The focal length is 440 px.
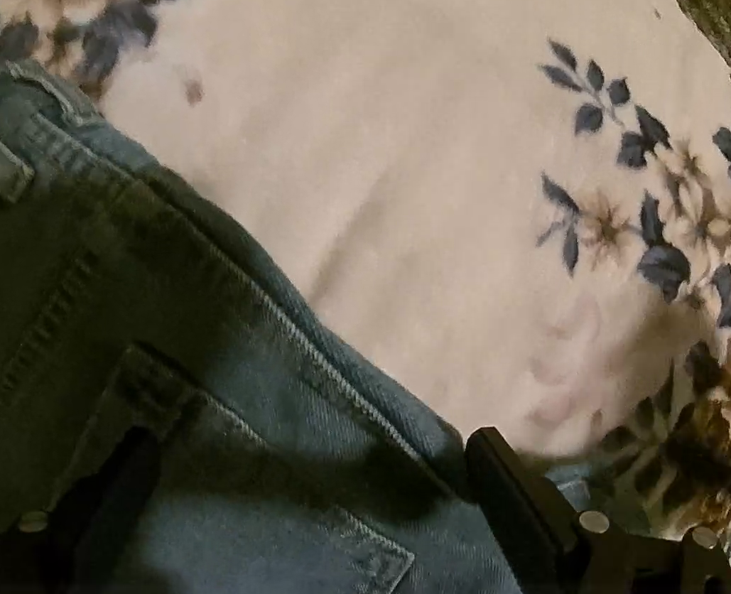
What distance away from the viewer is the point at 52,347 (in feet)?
0.395

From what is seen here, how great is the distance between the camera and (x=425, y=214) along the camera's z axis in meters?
0.164

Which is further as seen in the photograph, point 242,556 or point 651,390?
point 651,390

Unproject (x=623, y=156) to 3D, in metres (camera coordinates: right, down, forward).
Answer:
(0.137, -0.073, 0.190)

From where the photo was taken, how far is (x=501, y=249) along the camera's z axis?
6.73 inches

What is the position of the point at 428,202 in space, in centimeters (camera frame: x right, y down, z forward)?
(2.5, -3.7, 16.4)

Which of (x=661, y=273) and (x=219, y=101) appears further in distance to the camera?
(x=661, y=273)

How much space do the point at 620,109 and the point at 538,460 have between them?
18.6cm

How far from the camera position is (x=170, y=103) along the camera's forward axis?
14.3 cm

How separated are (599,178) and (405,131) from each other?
0.332 ft

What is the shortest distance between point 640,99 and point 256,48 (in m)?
0.212

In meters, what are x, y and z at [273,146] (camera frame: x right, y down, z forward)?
(-0.033, -0.056, 0.152)

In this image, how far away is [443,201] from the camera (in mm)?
166

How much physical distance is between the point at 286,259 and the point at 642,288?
174 millimetres

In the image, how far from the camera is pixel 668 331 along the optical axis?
193mm

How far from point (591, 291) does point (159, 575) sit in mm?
223

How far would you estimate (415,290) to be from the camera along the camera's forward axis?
0.162m

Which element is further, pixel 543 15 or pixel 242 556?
pixel 543 15

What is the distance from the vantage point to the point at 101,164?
0.126 meters

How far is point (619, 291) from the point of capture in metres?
0.185

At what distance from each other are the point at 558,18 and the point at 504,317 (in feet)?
0.561
